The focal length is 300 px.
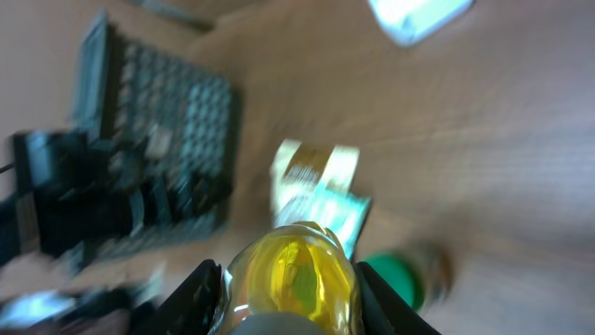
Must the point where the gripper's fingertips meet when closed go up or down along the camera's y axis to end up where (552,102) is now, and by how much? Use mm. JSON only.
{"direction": "up", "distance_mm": 91}

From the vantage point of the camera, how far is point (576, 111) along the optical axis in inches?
10.01

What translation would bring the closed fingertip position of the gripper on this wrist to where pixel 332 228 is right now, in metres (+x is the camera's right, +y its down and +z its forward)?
(0.050, 0.047, 0.303)

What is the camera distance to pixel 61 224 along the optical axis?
30.3 cm

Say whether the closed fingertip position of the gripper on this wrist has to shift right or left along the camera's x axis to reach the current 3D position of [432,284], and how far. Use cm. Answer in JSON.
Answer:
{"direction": "right", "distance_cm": 13.3}

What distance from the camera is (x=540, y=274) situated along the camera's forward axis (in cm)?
26.3

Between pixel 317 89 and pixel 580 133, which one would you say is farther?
pixel 317 89

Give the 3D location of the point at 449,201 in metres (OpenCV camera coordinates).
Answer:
(0.168, 0.038, 0.325)

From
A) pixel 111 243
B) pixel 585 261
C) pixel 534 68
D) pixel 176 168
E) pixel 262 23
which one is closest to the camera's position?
pixel 585 261

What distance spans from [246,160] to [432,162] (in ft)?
1.282

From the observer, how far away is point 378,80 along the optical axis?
407 mm

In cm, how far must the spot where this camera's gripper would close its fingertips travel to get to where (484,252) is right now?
28.0

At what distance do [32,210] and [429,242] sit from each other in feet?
1.346

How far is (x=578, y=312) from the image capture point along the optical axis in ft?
0.799

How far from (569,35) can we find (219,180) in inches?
15.42

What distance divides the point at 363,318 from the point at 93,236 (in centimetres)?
34.5

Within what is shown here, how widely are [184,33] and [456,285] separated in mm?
992

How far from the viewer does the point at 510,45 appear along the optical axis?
295 millimetres

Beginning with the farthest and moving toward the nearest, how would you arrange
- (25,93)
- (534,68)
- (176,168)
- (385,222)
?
(25,93), (176,168), (385,222), (534,68)

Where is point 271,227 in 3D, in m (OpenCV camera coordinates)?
(-0.041, 0.112, 0.552)

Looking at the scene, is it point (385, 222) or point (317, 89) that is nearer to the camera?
point (385, 222)

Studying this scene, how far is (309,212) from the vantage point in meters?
0.417

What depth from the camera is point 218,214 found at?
2.112 feet

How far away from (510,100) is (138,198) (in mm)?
412

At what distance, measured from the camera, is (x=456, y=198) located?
12.62 inches

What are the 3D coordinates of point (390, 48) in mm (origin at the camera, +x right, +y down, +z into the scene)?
(127, -156, 399)

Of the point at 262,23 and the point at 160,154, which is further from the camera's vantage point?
the point at 262,23
